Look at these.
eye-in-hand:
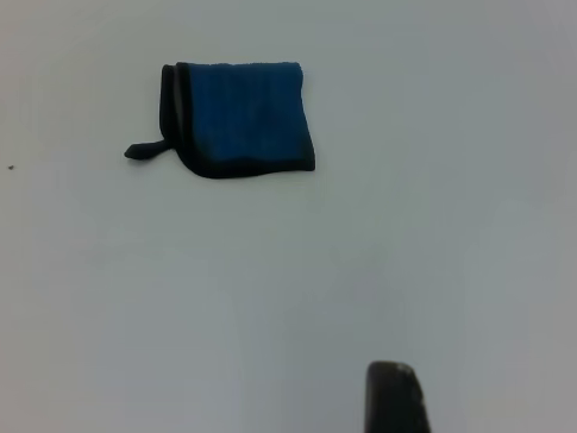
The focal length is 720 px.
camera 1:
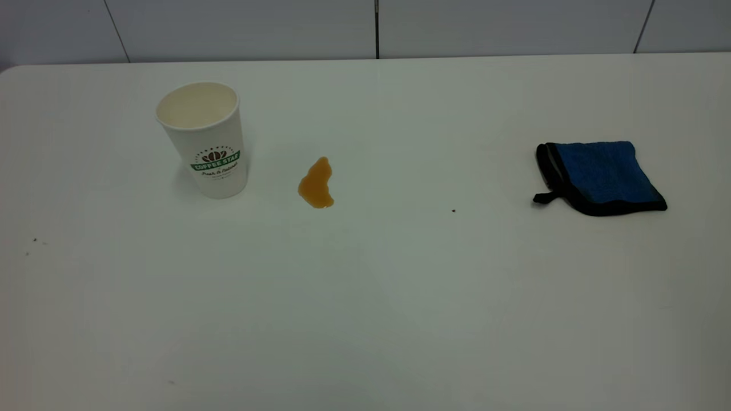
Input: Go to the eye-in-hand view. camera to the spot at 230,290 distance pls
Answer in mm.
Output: About 515 mm
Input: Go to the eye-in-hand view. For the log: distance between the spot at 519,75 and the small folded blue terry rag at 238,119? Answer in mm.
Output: About 253 mm
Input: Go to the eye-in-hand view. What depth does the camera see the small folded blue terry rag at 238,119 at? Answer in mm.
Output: About 583 mm
